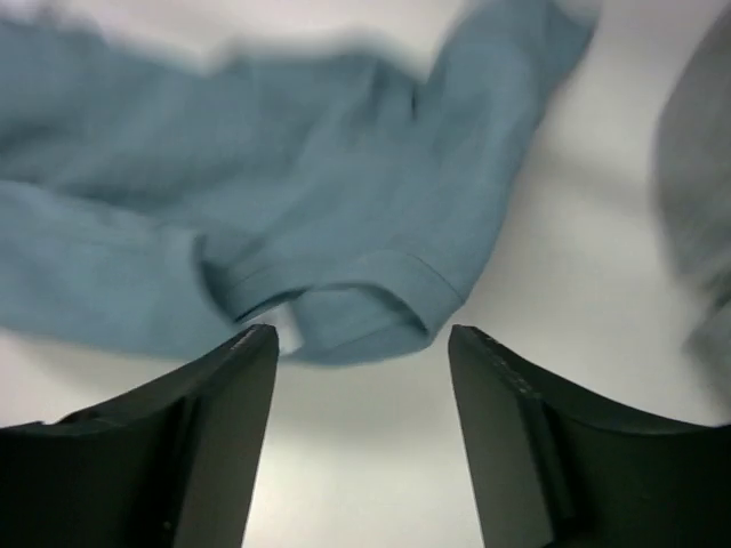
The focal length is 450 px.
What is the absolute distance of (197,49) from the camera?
17.07 inches

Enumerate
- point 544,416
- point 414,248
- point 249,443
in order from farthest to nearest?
point 414,248 > point 249,443 > point 544,416

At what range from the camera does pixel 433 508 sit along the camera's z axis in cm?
32.4

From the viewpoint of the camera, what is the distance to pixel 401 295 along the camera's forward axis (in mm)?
260

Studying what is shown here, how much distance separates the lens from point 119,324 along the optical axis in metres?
0.287

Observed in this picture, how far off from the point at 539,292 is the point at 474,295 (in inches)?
2.01

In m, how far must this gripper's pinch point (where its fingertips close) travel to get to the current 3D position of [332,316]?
0.126

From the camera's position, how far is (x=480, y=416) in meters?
0.112

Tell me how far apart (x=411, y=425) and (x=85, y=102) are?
0.362 m

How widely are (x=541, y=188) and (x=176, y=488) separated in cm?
36.7

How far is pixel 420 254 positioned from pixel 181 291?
0.152m

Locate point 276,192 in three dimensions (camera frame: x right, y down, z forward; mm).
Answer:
(-66, -62, 350)

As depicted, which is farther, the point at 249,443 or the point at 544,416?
the point at 249,443

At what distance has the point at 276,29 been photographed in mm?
432

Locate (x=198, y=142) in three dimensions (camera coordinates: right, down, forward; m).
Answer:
(-0.128, -0.102, 0.350)

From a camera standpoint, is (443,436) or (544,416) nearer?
(544,416)

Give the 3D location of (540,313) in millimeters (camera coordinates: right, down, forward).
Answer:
(140, 32, 351)

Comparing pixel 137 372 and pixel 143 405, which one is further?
pixel 137 372

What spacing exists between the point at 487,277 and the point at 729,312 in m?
0.163

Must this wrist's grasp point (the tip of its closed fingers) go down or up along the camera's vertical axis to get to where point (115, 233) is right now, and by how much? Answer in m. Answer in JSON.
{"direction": "up", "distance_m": 0.046}

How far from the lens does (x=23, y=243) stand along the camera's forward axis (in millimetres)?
302

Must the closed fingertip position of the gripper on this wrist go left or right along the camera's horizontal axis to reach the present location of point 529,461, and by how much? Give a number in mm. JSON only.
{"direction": "right", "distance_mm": 30}

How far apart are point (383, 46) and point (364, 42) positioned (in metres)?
0.018

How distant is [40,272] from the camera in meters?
0.297

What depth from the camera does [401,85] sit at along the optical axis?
0.386 meters

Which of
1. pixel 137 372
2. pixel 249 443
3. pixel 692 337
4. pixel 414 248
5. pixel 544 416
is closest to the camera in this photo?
pixel 544 416

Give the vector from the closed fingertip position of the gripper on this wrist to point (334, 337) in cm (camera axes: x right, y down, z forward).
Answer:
(-1.7, 1.9, 12.5)
